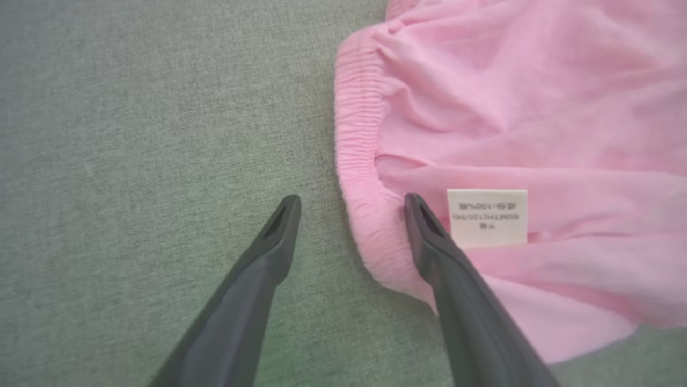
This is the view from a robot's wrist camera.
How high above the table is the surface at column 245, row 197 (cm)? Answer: 0.0 cm
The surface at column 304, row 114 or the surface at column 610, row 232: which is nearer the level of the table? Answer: the surface at column 304, row 114
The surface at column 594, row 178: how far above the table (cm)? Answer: 2.4 cm
